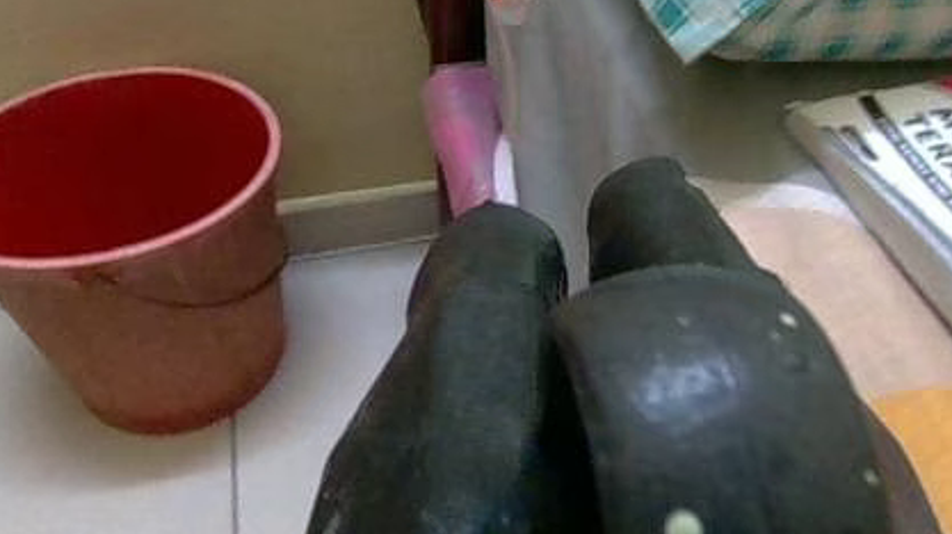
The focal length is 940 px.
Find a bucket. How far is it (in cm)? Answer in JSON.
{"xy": [172, 316], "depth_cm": 81.9}
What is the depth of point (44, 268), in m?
0.742
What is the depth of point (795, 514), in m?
0.067
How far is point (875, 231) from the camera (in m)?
0.363
